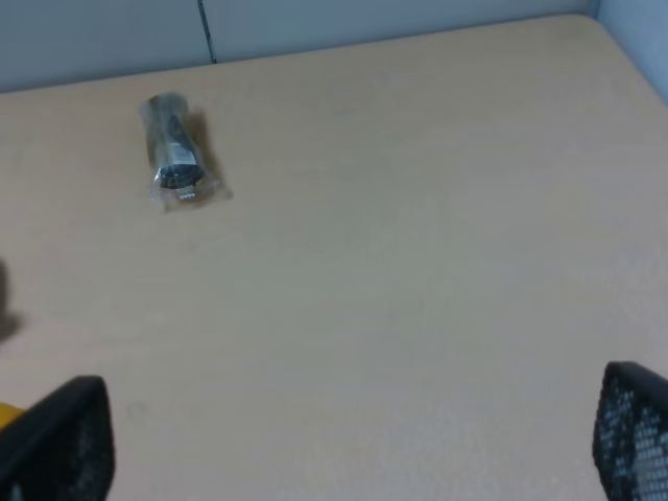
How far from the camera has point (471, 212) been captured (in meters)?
0.50

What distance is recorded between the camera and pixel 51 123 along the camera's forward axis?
0.61 meters

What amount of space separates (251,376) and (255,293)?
0.07 metres

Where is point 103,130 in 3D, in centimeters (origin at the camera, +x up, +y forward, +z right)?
(11.3, 59.9, -21.7)

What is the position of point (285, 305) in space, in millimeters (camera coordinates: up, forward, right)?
(-38, 452, -36)

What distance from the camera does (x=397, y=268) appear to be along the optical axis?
0.47m

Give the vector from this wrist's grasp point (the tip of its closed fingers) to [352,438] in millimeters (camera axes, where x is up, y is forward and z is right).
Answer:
(-82, 263, 7)

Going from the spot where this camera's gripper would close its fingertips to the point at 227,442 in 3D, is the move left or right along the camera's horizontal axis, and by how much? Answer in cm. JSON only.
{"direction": "left", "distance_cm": 6.9}

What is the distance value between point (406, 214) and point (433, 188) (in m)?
0.04

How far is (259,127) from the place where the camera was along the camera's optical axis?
1.924 ft

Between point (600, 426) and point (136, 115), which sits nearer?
point (600, 426)

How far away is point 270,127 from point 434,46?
0.20 meters

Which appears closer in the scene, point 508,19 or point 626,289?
point 626,289

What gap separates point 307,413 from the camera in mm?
396

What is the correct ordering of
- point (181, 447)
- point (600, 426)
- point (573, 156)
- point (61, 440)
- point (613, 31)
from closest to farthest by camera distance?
point (61, 440)
point (600, 426)
point (181, 447)
point (573, 156)
point (613, 31)

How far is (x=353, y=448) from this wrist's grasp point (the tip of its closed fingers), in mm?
273

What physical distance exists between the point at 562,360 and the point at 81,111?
49.0 centimetres

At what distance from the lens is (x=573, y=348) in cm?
41.3

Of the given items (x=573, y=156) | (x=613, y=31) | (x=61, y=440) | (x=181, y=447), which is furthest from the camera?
(x=613, y=31)

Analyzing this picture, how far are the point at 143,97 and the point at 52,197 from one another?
14.6 cm

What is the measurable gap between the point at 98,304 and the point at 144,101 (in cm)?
24.6

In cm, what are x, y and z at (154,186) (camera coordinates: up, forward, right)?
(5.5, 53.0, -15.1)

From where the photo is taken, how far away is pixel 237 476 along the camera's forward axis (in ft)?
1.22

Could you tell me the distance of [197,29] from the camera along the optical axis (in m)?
0.64

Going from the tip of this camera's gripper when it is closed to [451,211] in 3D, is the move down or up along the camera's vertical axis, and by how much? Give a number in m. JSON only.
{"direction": "up", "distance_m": 0.062}

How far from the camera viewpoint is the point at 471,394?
39.7 cm

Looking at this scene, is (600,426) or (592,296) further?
(592,296)
